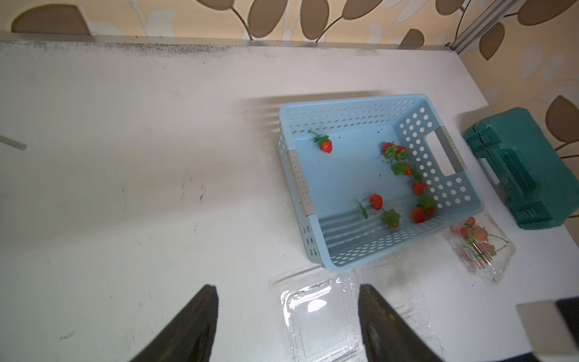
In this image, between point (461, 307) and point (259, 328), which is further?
point (461, 307)

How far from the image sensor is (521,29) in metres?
0.539

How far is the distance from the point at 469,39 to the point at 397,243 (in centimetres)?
72.6

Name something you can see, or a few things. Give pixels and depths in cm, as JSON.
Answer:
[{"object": "closed clamshell", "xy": [489, 267], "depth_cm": 38.1}, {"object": "light blue basket", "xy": [344, 105], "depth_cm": 32.1}, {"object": "green case", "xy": [526, 169], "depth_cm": 42.9}]

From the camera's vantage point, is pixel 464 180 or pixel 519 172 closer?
pixel 464 180

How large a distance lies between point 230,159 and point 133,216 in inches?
5.71

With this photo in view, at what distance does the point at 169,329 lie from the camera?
68mm

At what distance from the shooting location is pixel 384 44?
556 millimetres

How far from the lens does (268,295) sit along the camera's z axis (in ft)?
0.889

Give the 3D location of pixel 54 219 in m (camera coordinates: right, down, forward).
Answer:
(-0.278, 0.045, 0.239)

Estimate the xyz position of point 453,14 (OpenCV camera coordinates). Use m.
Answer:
(0.449, -0.421, 0.551)

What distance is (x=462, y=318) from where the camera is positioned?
33.3cm

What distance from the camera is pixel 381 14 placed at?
1.583ft

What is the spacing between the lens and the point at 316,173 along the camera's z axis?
1.141 ft

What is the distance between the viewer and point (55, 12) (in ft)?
1.013

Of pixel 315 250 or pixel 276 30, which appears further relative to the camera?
pixel 276 30

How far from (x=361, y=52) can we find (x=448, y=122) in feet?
0.883

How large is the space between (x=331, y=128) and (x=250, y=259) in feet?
0.809
